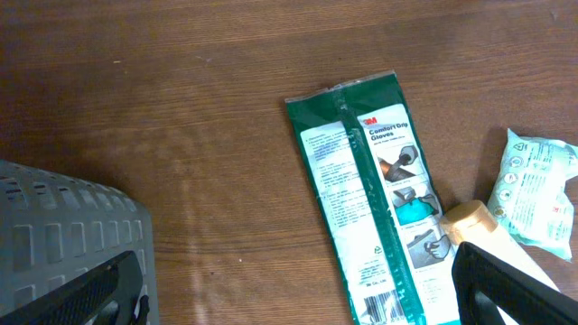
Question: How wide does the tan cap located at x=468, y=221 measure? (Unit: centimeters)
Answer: 4.6 cm wide.

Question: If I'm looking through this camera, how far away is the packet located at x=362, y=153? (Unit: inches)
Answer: Its depth is about 13.3 in.

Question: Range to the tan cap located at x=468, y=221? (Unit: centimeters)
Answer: It's 29.4 cm away.

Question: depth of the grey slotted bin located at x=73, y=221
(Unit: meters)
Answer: The grey slotted bin located at x=73, y=221 sits about 0.216 m away.

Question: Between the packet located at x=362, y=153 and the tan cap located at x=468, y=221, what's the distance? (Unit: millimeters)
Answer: It's about 127 mm.

